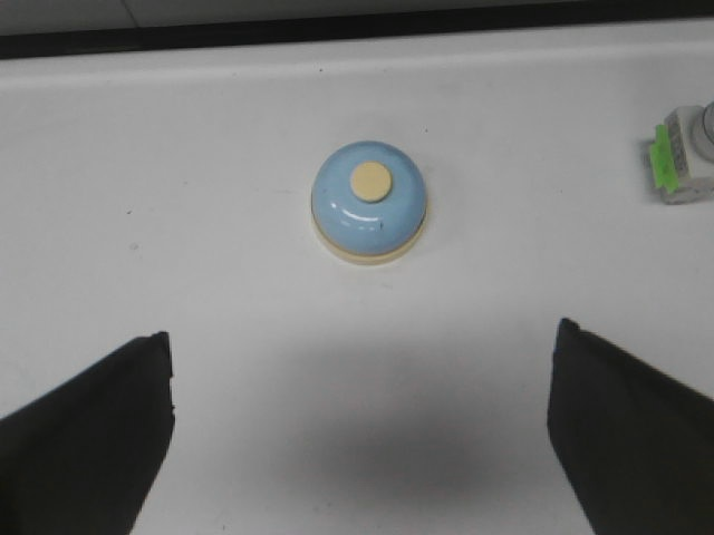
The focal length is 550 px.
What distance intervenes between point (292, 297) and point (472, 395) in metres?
0.105

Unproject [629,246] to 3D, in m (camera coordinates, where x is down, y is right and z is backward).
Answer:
(0.002, 0.146, -0.296)

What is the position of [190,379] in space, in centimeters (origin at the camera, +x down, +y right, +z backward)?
(7.0, -8.5, -28.0)

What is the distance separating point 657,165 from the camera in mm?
290

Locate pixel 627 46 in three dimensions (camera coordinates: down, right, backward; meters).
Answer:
(-0.117, 0.160, -0.327)

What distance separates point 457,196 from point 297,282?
0.101 m

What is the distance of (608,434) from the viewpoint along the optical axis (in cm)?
8.5

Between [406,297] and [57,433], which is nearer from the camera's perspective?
[57,433]

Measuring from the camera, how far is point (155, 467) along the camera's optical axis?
0.311ft

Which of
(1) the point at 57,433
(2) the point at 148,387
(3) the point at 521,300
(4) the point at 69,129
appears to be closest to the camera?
(1) the point at 57,433

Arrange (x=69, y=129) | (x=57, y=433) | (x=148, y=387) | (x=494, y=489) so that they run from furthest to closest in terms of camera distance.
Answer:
1. (x=69, y=129)
2. (x=494, y=489)
3. (x=148, y=387)
4. (x=57, y=433)

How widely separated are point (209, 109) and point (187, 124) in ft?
0.048

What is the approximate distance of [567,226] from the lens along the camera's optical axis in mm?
300

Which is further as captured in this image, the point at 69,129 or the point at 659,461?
the point at 69,129

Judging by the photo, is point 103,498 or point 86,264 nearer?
point 103,498

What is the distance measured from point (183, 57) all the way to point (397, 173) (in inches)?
6.08

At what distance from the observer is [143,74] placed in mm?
322

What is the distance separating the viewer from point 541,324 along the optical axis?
0.286 metres

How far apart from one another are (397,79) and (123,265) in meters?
0.186

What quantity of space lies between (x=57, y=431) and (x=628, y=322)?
0.282 m

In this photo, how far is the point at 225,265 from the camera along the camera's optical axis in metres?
0.294

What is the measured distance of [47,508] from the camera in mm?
67

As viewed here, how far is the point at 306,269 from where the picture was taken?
294 millimetres
